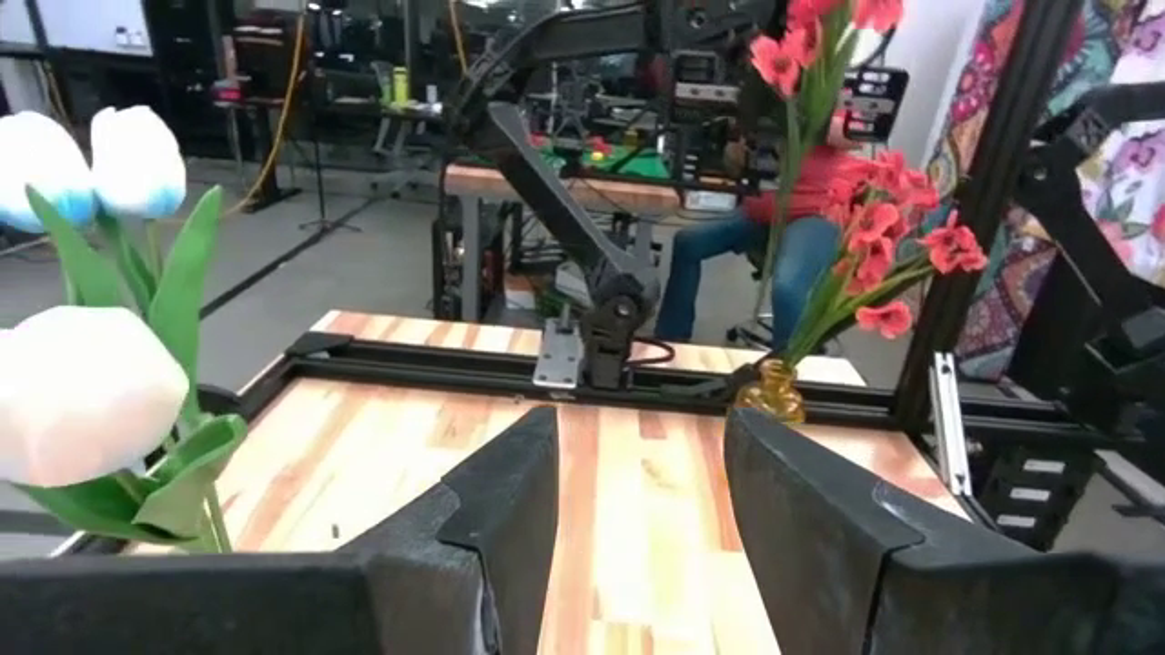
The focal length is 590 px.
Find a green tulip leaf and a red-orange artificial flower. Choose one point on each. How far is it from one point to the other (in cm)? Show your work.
Green tulip leaf: at (131, 264), depth ≈ 25.0 cm
Red-orange artificial flower: at (887, 319), depth ≈ 42.8 cm
Gap across the image ≈ 41.4 cm
Depth gap = 42.8 − 25.0 = 17.8 cm
Distance = √(gap across the image² + depth gap²) = √(41.4² + 17.8²) = 45.1 cm
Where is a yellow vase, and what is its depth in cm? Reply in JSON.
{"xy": [770, 393], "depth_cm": 54.4}
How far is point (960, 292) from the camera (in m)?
0.620
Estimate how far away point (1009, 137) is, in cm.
55.7
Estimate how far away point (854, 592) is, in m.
0.064
